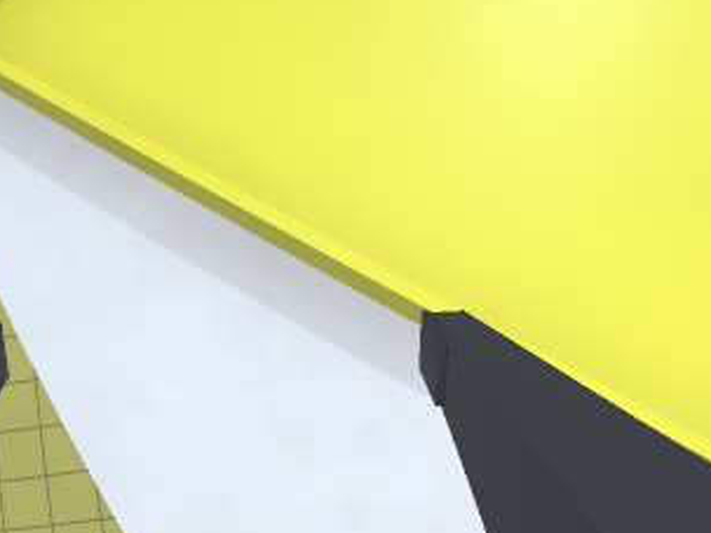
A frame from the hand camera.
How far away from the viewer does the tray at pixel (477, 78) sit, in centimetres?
25.0
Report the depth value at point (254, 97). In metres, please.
0.243
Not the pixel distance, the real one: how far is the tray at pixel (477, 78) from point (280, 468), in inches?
5.2
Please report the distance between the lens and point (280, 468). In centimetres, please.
20.9
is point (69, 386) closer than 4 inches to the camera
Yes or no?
No.
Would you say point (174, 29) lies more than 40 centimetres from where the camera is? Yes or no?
No.
